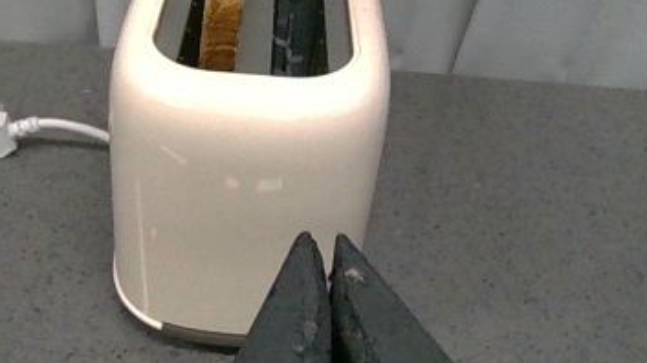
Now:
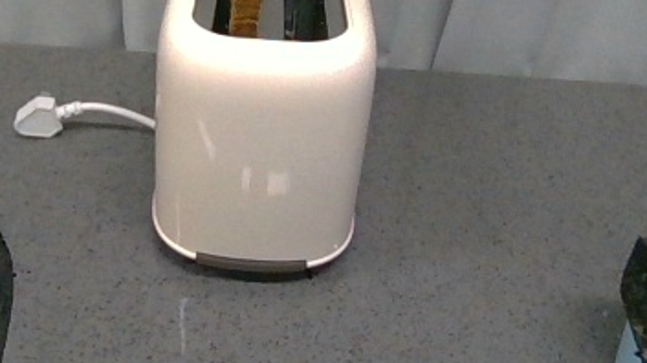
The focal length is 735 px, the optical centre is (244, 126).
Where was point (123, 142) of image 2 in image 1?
[88, 164]
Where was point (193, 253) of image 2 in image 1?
[159, 323]
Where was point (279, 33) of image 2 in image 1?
[266, 54]
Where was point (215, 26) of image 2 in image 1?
[183, 51]
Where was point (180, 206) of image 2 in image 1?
[144, 268]
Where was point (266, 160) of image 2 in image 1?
[247, 221]
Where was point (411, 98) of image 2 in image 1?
[427, 109]
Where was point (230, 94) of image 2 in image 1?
[198, 142]
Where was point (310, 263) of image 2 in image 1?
hidden
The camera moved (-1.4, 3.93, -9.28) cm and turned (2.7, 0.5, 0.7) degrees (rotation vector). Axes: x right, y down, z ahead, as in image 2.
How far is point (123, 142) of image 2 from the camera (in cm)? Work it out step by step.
Match in image 1: (88, 164)
Lens distortion: small
Corrected for the turn = (88, 164) rotated by (-2.7, -0.5, -0.7) degrees = (81, 201)
Shift in y = 201 - 142 = 59 px
Pixels from centre = 201 - 126 = 75 px
Depth = (focal length * move down - pixels from centre * move ahead) / shift = (735 * 3.93 - 75 * (-9.28)) / 59 = (2888.55 - (-696)) / 59 = 3584.55 / 59 = 60.8 cm
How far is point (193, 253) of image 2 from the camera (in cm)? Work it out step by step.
Match in image 1: (159, 323)
Lens distortion: small
Corrected for the turn = (159, 323) rotated by (-2.7, -0.5, -0.7) degrees = (154, 362)
Shift in y = 362 - 253 = 109 px
Pixels from centre = 362 - 126 = 236 px
Depth = (focal length * move down - pixels from centre * move ahead) / shift = (735 * 3.93 - 236 * (-9.28)) / 109 = (2888.55 - (-2190.08)) / 109 = 5078.63 / 109 = 46.6 cm
